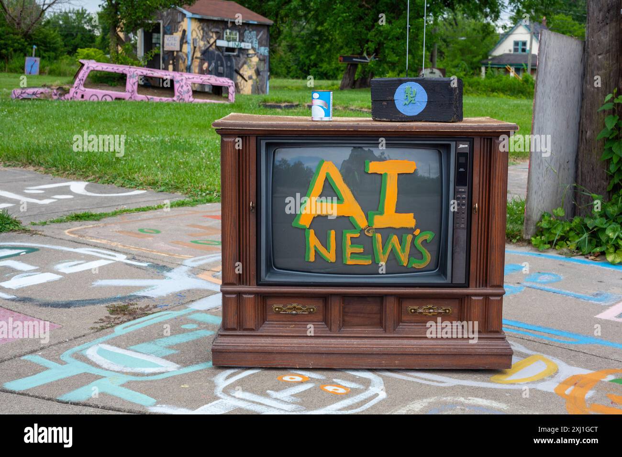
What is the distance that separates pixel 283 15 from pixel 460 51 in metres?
37.7

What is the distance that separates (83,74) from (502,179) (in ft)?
62.6

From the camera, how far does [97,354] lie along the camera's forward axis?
3.73 meters

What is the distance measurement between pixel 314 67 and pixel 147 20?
29.5 m

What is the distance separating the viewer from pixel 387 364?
11.7 ft

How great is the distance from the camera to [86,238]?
6.30 meters

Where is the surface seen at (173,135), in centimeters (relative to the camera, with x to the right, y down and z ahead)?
(-270, -184, 1326)

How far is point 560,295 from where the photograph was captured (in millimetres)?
5035

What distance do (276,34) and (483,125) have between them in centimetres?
3684

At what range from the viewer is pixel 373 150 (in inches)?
137

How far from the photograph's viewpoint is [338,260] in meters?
3.58

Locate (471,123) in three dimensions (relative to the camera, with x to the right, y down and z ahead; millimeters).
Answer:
(840, -552, 3531)

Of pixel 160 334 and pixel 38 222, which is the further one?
pixel 38 222

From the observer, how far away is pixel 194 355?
149 inches

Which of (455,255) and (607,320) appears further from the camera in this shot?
(607,320)

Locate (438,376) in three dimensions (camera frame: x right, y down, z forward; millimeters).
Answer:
(664, 777, 3529)

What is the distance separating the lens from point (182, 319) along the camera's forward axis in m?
4.39

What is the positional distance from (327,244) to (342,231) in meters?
0.11

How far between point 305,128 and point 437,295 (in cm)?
111

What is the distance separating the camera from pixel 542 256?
240 inches
